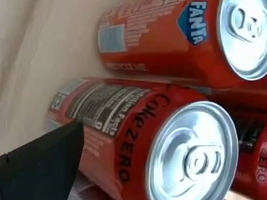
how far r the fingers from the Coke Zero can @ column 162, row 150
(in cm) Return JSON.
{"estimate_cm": 1.2}
